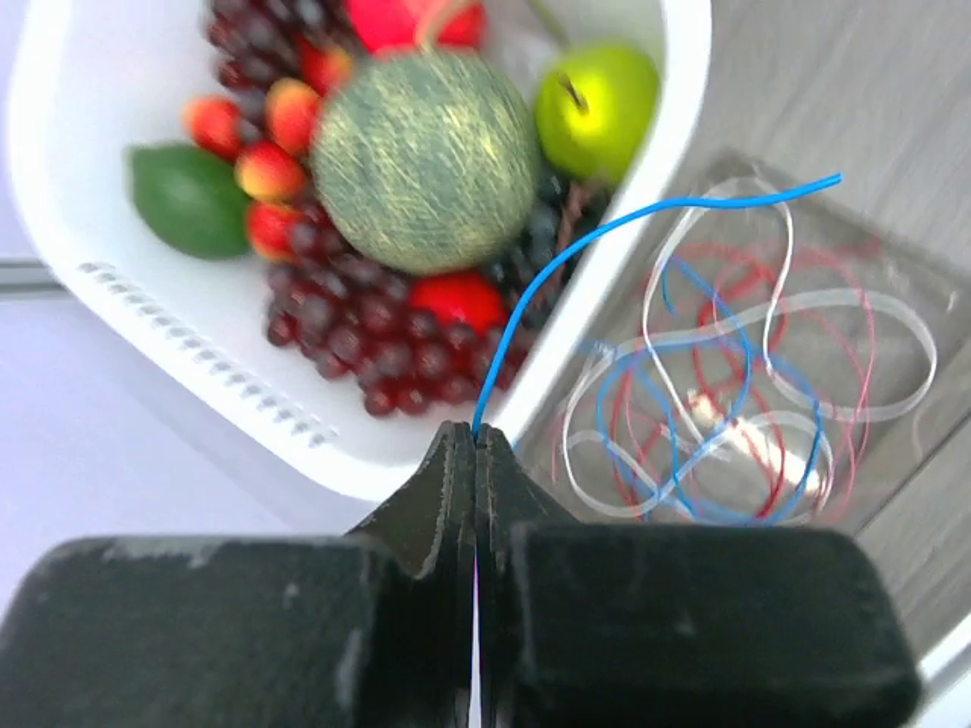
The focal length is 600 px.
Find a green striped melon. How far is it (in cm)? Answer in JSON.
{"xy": [427, 147], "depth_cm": 27.3}
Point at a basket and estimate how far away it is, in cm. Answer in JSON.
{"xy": [106, 69], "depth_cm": 35.3}
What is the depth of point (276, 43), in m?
0.36
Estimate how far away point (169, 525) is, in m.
0.39
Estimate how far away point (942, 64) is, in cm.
29.1
